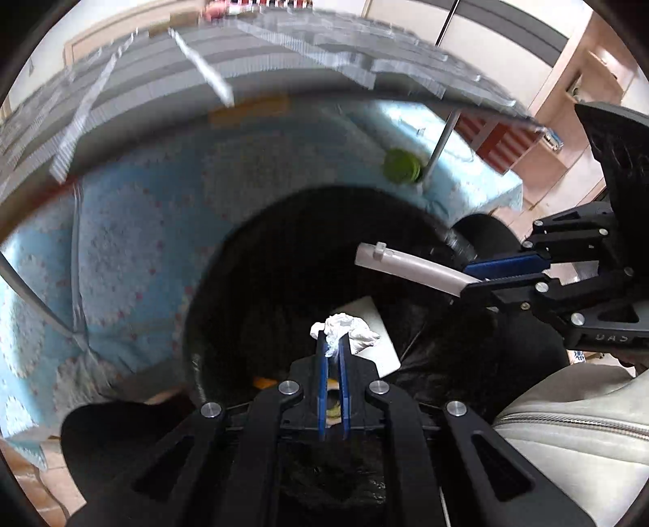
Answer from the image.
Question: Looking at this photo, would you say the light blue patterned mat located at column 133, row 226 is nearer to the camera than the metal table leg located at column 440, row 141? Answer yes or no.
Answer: Yes

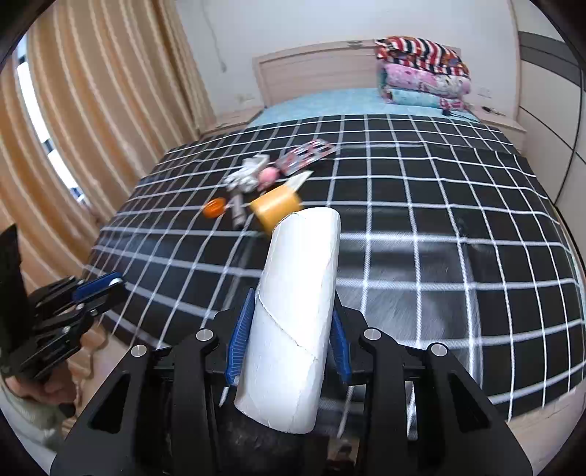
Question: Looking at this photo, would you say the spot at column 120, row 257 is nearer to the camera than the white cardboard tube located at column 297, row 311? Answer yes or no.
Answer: No

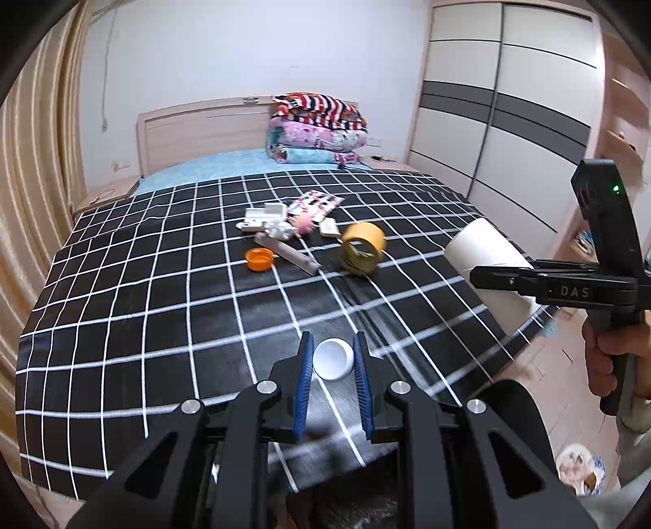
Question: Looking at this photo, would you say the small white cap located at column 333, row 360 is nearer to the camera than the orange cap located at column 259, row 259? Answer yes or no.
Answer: Yes

